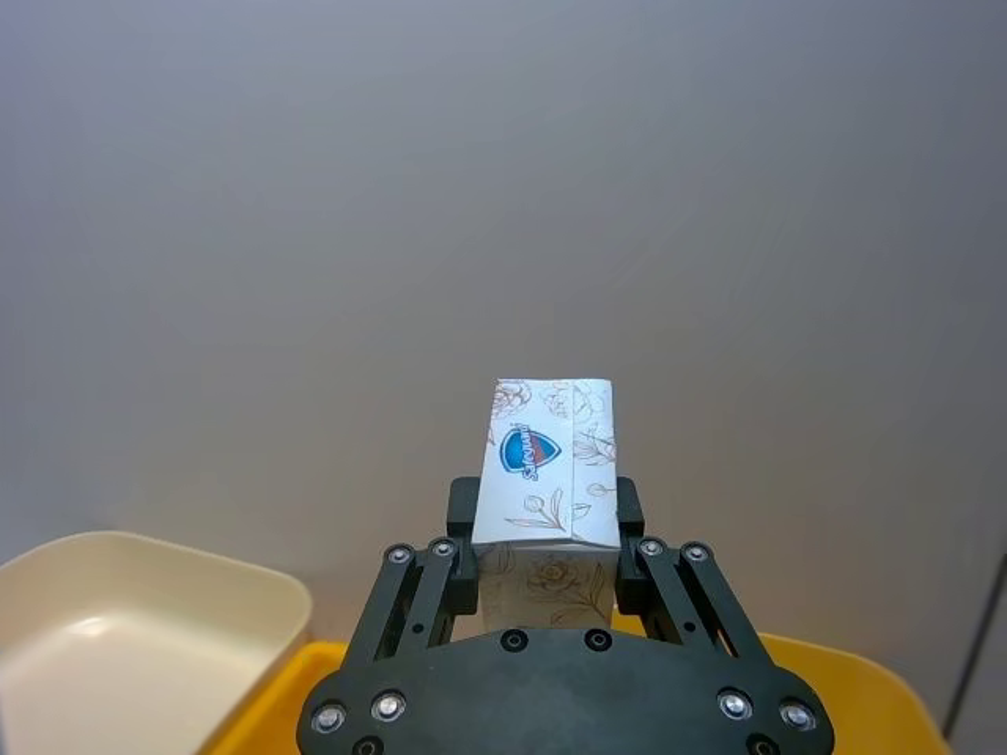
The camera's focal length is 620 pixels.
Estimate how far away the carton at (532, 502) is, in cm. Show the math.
Actual size ≈ 3.4 cm
Edges: (477, 505), (616, 500)
Apparent size = √((616 - 477)² + (505 - 500)²) = 139 px
Depth = focal length × actual size / apparent size = 620 × 3.4 / 139 = 15.2 cm
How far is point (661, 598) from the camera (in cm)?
13.8
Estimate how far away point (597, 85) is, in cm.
32.7
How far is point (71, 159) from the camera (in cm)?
42.7
